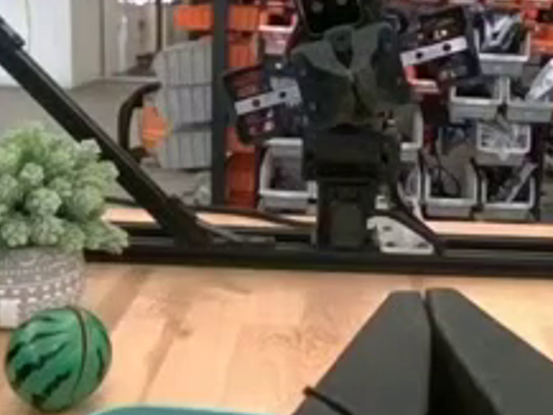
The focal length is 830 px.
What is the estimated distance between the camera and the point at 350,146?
2.449 ft

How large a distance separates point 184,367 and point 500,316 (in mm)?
269

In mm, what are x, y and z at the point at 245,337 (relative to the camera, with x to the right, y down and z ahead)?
(-22, 99, 635)

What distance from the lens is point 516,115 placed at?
229.2 cm

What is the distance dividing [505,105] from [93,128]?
5.768 ft

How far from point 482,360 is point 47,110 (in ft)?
2.369

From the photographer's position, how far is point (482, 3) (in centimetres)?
228.7

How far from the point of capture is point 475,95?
91.98 inches

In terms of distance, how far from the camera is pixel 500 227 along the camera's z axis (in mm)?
898

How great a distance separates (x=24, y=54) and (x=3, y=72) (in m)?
0.064

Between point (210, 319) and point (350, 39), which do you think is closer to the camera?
point (350, 39)

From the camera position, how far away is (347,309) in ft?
2.278

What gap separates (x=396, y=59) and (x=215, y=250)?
11.29 inches

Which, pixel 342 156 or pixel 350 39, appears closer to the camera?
pixel 350 39

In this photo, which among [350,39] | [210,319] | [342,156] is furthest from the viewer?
[342,156]

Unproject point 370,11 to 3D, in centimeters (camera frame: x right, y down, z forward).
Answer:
(7.4, -15.2, 62.6)

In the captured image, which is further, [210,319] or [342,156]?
[342,156]

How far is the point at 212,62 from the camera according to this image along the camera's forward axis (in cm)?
268.6

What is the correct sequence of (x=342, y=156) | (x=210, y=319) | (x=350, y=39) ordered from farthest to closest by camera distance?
1. (x=342, y=156)
2. (x=210, y=319)
3. (x=350, y=39)

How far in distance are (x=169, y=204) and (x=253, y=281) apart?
4.53 inches

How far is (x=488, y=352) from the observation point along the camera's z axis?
0.082 metres

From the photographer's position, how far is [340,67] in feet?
1.895

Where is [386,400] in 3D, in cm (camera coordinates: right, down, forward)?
(1.0, 1.7, 7.1)
